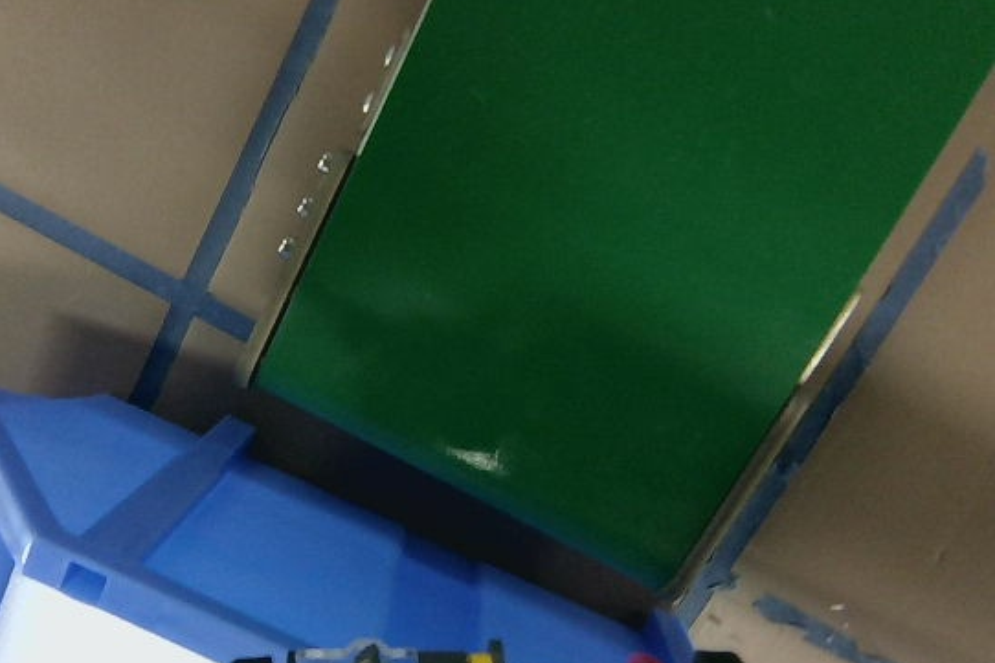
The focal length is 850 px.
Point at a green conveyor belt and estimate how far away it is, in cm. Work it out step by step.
Location: (637, 169)
Endpoints: (410, 53), (856, 282)
Size in pixels = sqrt((856 - 410)^2 + (282 - 53)^2) = 501 px
True size ≈ 14.5 cm
Distance = focal length * true size / size in pixels = 850 * 14.5 / 501 = 24.6 cm
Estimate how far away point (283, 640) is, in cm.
21.2
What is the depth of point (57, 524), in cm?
22.0
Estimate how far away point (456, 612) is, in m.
0.285
